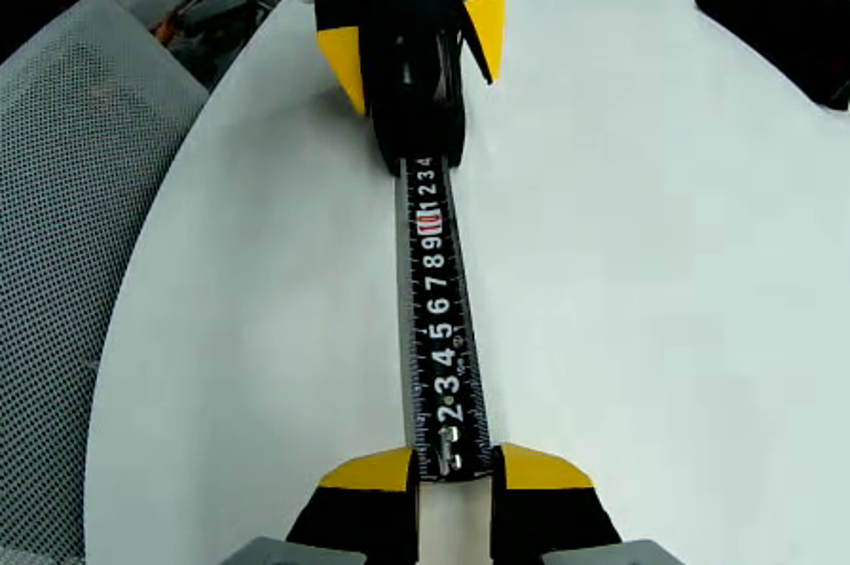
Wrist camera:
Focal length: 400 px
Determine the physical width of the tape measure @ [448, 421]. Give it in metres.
0.024 metres.
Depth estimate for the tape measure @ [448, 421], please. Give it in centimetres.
11.6 centimetres.
